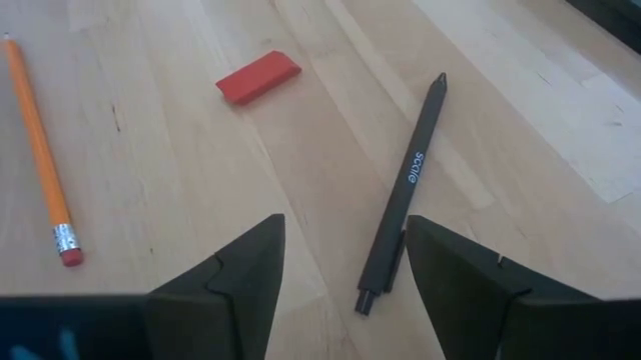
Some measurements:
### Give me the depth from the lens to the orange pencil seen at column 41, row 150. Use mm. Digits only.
176

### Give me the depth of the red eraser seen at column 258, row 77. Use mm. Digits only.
197

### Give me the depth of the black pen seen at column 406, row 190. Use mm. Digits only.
157

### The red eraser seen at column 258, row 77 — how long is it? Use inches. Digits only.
1.9

